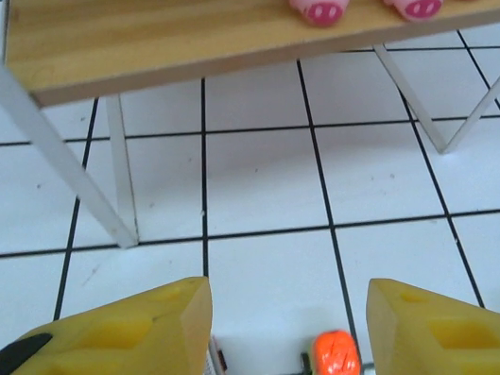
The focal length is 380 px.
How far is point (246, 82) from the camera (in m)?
0.38
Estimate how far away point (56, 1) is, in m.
0.18
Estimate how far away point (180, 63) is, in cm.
16.3
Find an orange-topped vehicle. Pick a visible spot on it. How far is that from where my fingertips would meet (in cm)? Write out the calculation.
Where the fingertips would meet: pixel (289, 295), depth ≈ 9.4 cm
Orange-topped vehicle: pixel (335, 357), depth ≈ 21.7 cm
Forward = object depth − fingertip depth = 21.7 − 9.4 = 12.3 cm
Right of the fingertips ≈ 2.9 cm
Down from the fingertips ≈ 8.1 cm
Total distance = √(forward² + right² + down²) = √(12.3² + 2.9² + 8.1²) = 15.0 cm
